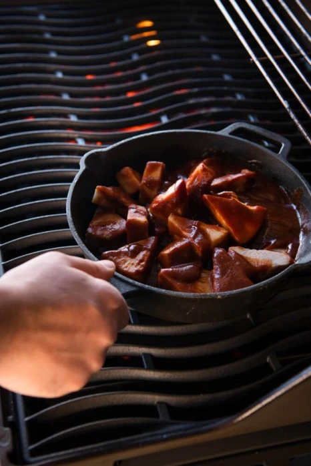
Give me the depth of the pan handle near [265, 137]. (in centimetres) No need to be exact. Tell me briefly.
The estimated depth of the pan handle near [265, 137] from the camera is 68 cm.

